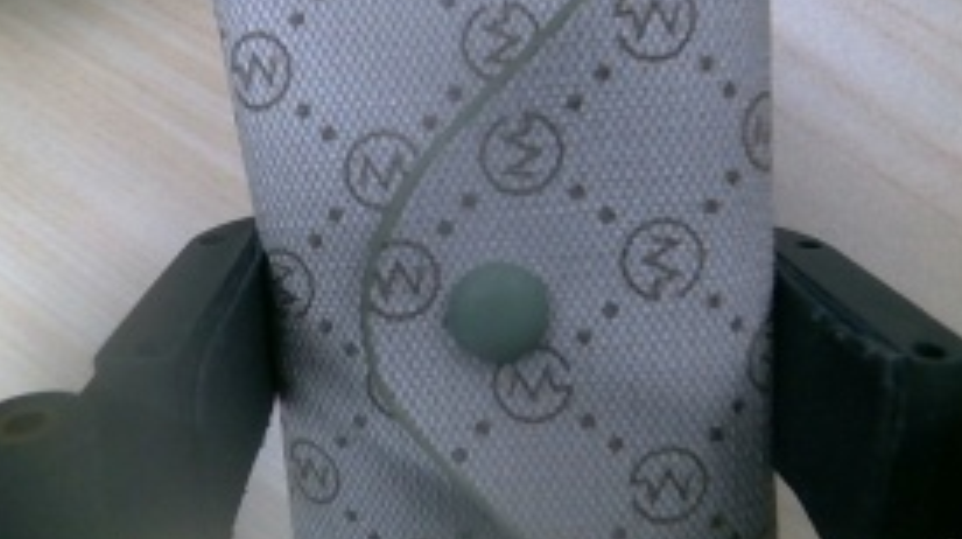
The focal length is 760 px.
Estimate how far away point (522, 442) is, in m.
0.080
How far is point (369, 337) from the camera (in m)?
0.080
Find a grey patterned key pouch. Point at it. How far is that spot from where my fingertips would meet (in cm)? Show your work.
Where the fingertips would meet: pixel (492, 267), depth ≈ 11.2 cm
Grey patterned key pouch: pixel (501, 82), depth ≈ 7.4 cm
Forward = object depth - fingertip depth = 7.4 - 11.2 = -3.8 cm
Right of the fingertips ≈ -0.2 cm
Down from the fingertips ≈ -2.0 cm
Total distance = √(forward² + right² + down²) = √((-3.8)² + (-0.2)² + (-2.0)²) = 4.3 cm
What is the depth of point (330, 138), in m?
0.078
